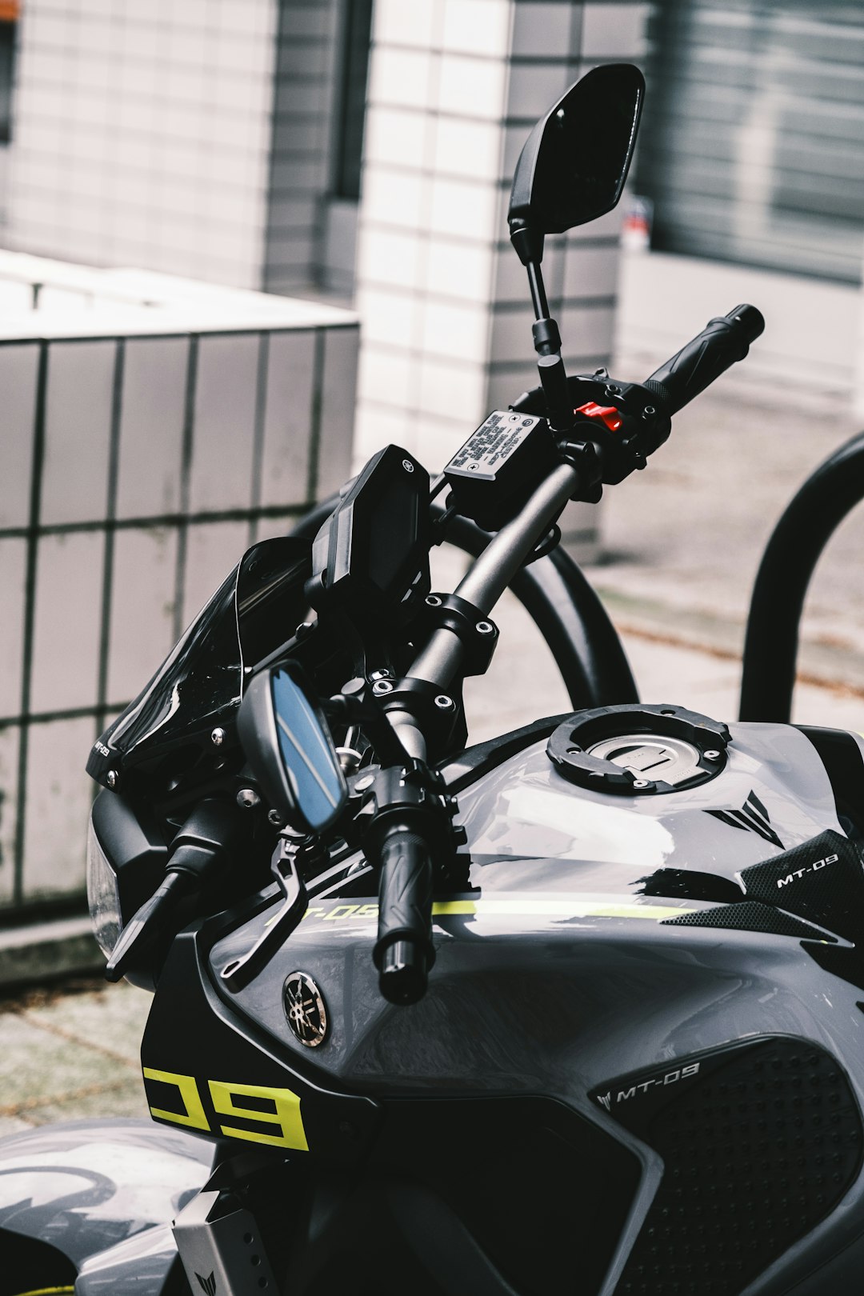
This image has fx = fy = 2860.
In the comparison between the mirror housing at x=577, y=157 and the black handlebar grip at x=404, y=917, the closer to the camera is the black handlebar grip.
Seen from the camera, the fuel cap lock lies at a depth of 2.14 m.
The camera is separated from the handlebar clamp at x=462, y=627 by 2.04 m.
